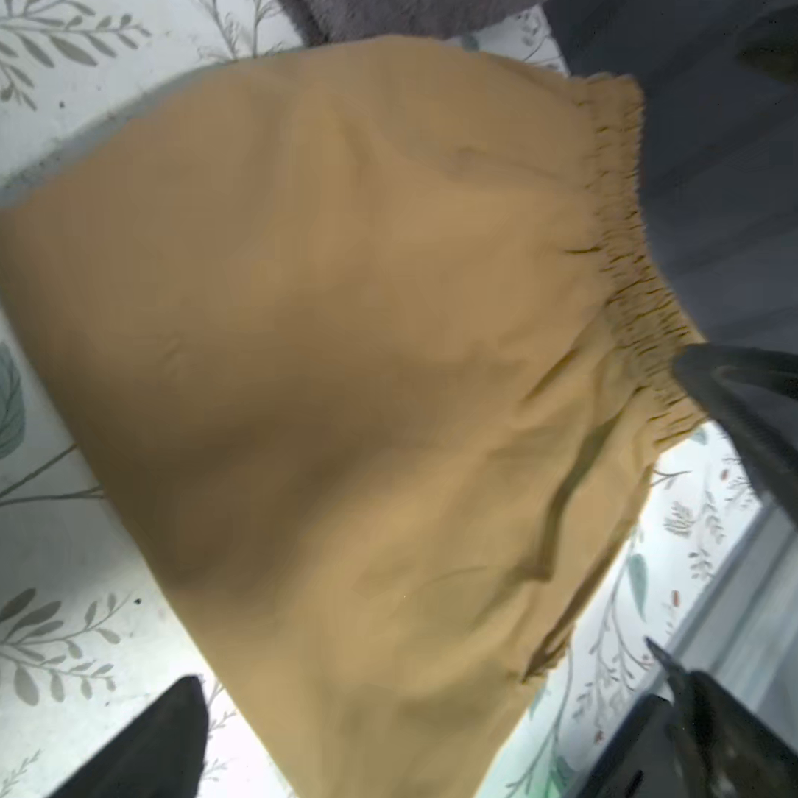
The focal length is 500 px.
Is the gap between the gripper fingertips and the tan cloth @ x=353, y=330 larger than 0.2m, measured in a straight line? Reply YES or NO.
NO
vertically in the picture, does the tan cloth @ x=353, y=330 go down or up to reach the grey towel @ x=339, y=8?
Up
gripper right or left of the grey towel @ x=339, y=8?
Right
